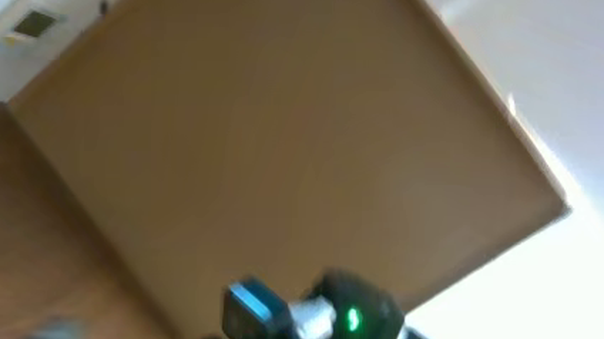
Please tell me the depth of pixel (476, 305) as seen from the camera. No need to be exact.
Approx. 222 cm.

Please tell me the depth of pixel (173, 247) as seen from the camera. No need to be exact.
Approx. 96 cm.

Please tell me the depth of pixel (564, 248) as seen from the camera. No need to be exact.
Approx. 224 cm.

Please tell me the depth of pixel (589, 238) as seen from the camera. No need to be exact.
Approx. 223 cm.

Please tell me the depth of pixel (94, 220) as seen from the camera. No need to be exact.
Approx. 95 cm.

